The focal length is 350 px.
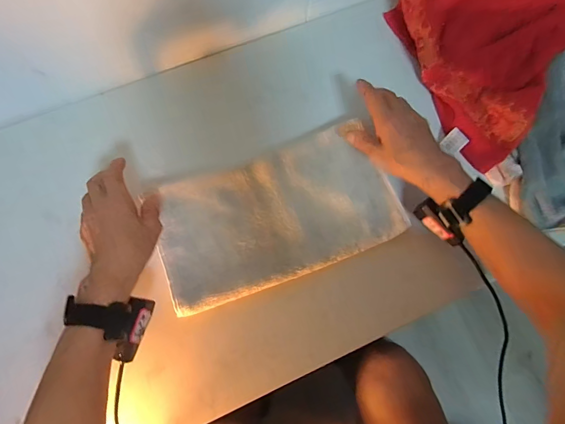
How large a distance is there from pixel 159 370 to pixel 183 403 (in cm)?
5.0

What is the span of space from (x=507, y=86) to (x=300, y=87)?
0.296 meters

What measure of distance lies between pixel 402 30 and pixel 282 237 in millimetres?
400

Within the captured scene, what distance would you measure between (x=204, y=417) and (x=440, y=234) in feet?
1.254

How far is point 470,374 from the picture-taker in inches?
33.85

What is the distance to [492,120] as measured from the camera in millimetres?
502

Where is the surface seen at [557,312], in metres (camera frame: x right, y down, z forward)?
(0.257, 0.094, 0.323)

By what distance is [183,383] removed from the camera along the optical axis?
0.434 m

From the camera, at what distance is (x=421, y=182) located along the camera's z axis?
0.422m

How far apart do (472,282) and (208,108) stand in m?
0.458

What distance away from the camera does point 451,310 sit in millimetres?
880

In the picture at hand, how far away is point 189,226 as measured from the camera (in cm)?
46.8

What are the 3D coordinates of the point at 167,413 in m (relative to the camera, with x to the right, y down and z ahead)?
(-0.140, 0.247, 0.422)

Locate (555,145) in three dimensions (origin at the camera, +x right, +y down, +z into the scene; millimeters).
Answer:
(380, -93, 481)

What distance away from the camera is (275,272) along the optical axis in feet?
1.485

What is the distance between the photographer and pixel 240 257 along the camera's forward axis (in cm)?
46.0

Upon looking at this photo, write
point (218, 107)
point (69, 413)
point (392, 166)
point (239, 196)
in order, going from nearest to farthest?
1. point (69, 413)
2. point (392, 166)
3. point (239, 196)
4. point (218, 107)

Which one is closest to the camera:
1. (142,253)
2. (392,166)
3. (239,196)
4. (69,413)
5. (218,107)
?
(69,413)

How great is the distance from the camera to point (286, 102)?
0.538 m

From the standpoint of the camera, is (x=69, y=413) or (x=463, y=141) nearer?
(x=69, y=413)

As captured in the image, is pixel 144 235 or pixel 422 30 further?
pixel 422 30

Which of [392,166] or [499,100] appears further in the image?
[499,100]

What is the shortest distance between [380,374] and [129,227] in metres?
0.352
